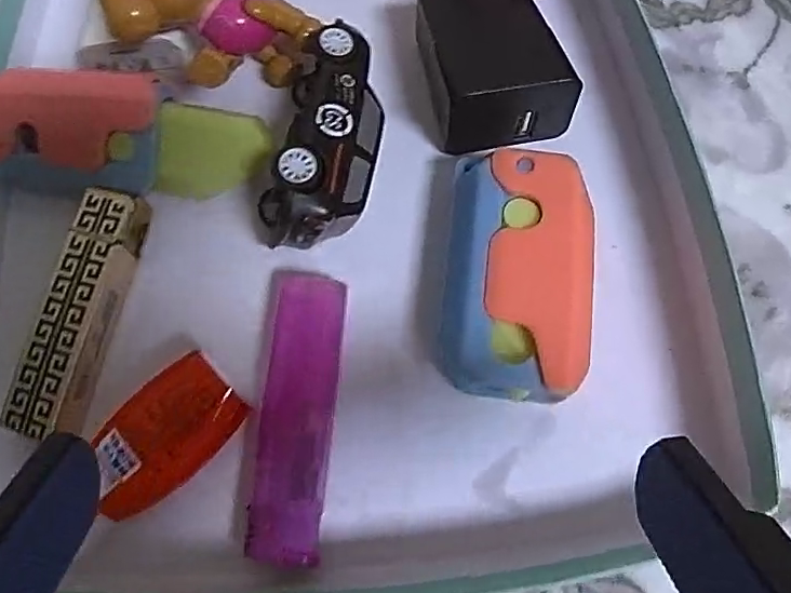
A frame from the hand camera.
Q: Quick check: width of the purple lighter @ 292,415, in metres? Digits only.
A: 0.02
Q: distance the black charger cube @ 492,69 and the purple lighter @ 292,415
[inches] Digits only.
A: 4
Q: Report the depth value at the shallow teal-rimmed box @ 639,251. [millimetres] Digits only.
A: 196
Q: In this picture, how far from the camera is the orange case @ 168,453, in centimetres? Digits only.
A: 16
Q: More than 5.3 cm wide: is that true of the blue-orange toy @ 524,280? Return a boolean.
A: False
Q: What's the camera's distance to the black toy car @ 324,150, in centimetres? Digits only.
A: 18
